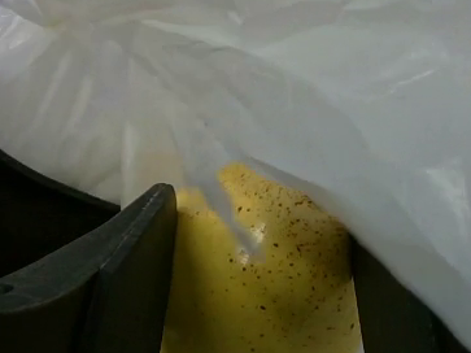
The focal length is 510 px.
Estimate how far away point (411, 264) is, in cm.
8.8
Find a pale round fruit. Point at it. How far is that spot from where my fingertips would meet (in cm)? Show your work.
Where the fingertips would meet: at (261, 198), depth ≈ 14.9 cm
Pale round fruit: at (261, 330), depth ≈ 12.0 cm
Forward = object depth - fingertip depth = 12.0 - 14.9 = -2.9 cm
Right of the fingertips ≈ 0.0 cm
Down from the fingertips ≈ 2.7 cm
Distance = √(forward² + right² + down²) = √((-2.9)² + 0.0² + 2.7²) = 4.0 cm
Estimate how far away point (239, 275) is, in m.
0.12
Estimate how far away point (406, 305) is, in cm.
8.4
